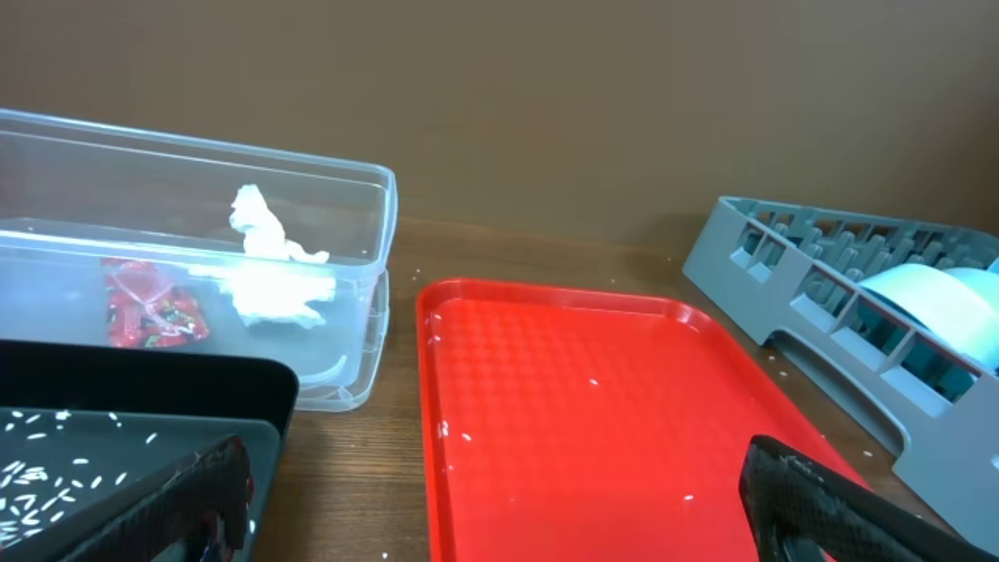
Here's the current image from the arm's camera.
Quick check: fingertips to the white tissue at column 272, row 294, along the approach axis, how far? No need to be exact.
about 18 centimeters
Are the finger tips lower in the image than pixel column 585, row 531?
no
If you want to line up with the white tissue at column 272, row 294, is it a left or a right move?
left
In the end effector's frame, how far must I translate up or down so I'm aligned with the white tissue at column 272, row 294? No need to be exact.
6 centimeters down
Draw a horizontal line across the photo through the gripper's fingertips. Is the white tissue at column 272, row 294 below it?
no
